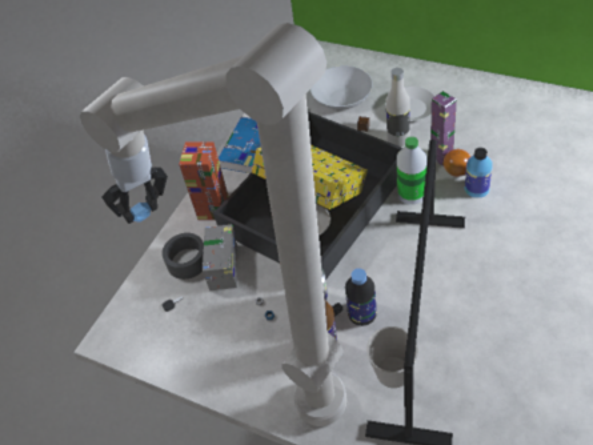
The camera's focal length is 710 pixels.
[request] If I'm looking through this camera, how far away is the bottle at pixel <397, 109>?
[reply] about 1.75 metres
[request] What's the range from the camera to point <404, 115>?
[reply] about 1.76 metres
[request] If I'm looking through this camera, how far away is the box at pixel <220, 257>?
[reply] about 1.59 metres
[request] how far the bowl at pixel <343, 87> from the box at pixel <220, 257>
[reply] about 0.70 metres
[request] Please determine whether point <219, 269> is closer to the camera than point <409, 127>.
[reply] yes
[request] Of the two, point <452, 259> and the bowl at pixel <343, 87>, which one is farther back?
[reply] the bowl at pixel <343, 87>
